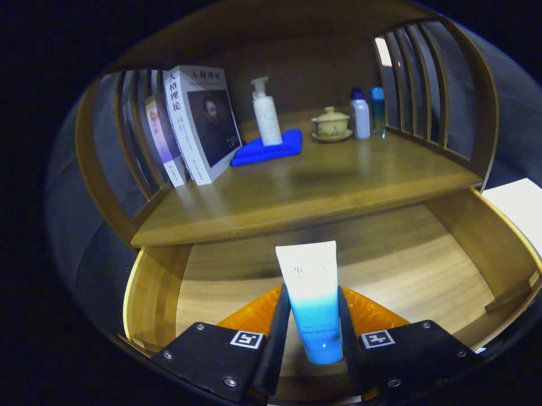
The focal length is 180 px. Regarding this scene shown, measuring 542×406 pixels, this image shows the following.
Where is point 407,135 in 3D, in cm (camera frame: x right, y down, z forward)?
(28.3, -17.8, 29.3)

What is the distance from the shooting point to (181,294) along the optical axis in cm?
25.3

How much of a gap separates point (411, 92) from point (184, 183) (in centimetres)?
50.8

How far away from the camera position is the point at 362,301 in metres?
0.10

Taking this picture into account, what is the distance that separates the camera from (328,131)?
1.073 feet

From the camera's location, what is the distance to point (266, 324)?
3.23 inches

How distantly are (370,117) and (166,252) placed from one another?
20.17 inches

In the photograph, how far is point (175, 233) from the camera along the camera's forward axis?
0.697 feet

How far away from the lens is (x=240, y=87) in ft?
1.24

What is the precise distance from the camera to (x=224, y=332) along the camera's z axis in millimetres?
66

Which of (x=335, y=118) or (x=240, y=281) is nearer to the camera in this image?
(x=240, y=281)

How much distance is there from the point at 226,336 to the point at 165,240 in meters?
0.19

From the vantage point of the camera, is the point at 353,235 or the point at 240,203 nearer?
the point at 240,203

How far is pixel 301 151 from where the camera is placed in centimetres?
33.8

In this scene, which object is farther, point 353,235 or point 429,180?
point 353,235

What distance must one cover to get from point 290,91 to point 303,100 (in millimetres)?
44

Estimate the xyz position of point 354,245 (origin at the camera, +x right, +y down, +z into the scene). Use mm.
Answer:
(128, 75, 258)
